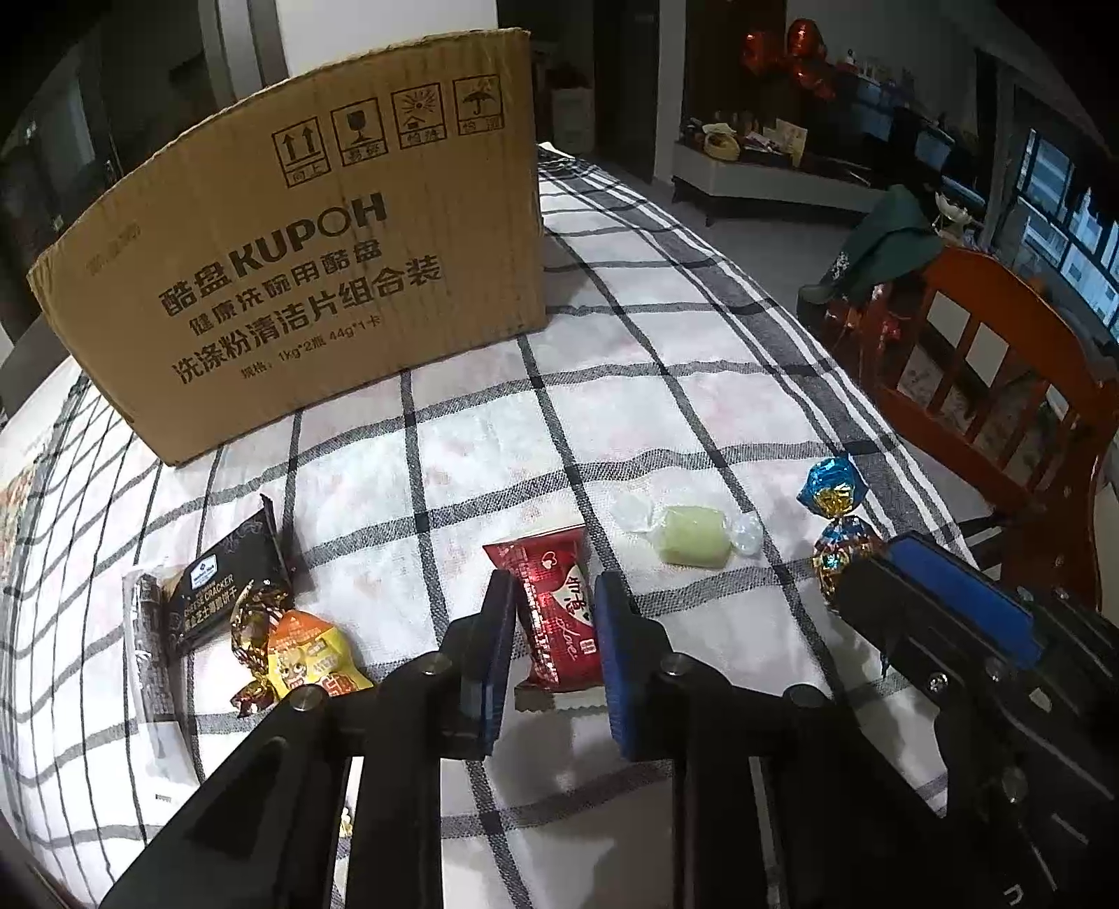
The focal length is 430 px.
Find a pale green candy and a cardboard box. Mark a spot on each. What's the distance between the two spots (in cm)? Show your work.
Pale green candy: at (693, 538), depth ≈ 13.7 cm
Cardboard box: at (343, 228), depth ≈ 12.9 cm
Difference in the image plane ≈ 16.9 cm
Depth difference = 13.7 - 12.9 = 0.8 cm
Distance = √(difference in the image plane² + depth difference²) = √(16.9² + 0.8²) = 16.9 cm
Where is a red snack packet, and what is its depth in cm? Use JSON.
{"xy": [557, 623], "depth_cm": 11.5}
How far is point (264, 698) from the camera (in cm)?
10.4
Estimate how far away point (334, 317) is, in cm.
15.9
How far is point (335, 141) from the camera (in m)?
0.099
